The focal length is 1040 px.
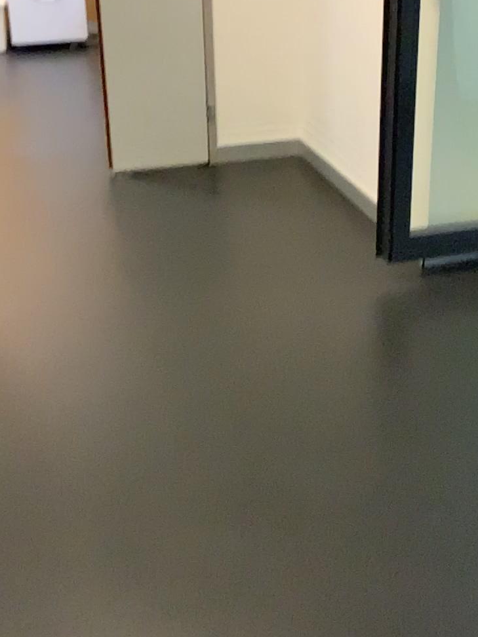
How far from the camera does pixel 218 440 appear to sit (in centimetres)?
259

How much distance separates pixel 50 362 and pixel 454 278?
1.32 metres

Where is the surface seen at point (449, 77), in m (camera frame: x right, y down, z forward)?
(0.65, -0.75, 3.18)

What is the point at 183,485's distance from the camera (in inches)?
95.5

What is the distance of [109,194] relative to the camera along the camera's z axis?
4314mm

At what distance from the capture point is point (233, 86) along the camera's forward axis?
4.51m

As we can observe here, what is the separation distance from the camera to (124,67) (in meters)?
4.32

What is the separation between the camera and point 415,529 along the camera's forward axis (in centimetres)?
223

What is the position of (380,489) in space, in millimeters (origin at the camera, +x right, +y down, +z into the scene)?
(319, 384, 2370)

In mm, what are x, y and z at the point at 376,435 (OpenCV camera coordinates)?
(335, 286, 2572)

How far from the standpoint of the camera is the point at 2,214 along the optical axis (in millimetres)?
4129

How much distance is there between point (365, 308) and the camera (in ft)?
10.6

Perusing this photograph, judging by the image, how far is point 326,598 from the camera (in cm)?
206

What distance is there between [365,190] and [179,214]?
0.73 m
